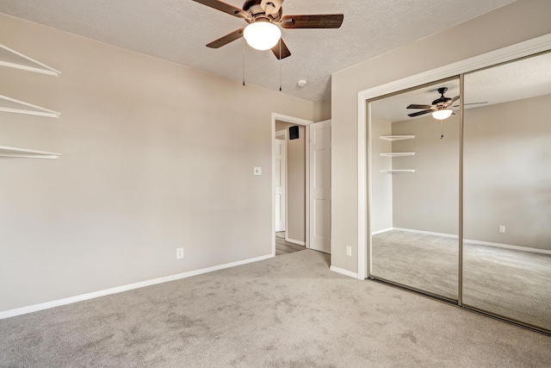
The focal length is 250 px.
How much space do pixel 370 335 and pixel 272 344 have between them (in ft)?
2.52

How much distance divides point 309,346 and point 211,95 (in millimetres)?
3072

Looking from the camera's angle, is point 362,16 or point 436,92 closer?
point 362,16

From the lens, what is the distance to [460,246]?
2.42 m

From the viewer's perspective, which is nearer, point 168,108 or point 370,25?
point 370,25

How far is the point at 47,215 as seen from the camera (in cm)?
234

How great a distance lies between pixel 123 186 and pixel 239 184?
1.47 metres

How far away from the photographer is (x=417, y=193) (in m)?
2.88

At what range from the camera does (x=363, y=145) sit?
9.95 feet

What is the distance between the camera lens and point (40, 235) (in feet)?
7.57

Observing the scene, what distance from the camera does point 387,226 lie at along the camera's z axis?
10.1ft

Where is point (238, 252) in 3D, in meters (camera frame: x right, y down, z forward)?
(-0.55, 1.01, 3.59)

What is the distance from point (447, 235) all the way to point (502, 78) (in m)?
1.53

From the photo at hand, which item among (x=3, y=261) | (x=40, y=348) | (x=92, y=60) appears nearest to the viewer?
(x=40, y=348)

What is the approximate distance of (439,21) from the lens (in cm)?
226

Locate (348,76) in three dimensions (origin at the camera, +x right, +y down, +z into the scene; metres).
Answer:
(0.94, -1.39, 3.19)

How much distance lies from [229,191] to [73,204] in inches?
68.0

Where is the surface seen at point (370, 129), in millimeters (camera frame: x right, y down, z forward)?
(1187, -677, 3070)

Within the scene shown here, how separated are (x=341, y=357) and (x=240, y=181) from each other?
250 centimetres

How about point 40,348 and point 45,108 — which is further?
point 45,108

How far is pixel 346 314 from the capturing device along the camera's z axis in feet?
7.30

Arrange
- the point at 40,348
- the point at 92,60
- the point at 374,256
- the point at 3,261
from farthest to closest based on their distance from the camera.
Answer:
the point at 374,256 → the point at 92,60 → the point at 3,261 → the point at 40,348

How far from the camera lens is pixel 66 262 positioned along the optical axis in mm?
2416
